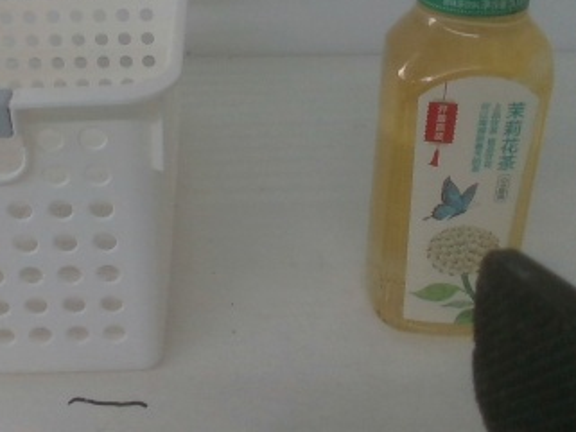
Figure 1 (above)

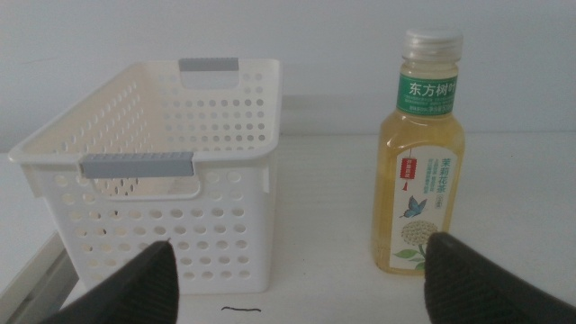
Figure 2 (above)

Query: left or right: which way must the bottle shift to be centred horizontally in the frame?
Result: left
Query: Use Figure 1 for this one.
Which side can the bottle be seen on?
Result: right
